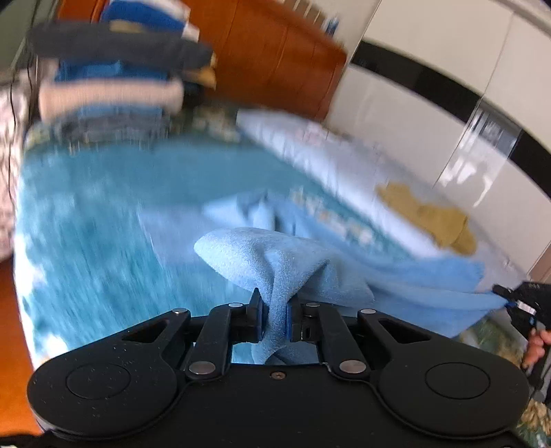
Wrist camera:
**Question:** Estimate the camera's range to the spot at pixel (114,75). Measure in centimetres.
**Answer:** 35.4

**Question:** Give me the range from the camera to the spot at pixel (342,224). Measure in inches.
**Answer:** 20.7

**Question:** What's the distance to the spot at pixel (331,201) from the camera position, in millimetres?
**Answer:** 604

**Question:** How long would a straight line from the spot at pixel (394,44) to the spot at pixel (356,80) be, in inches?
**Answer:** 18.6

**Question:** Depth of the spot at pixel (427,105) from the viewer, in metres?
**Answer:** 1.486

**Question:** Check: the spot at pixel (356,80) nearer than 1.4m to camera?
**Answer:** No

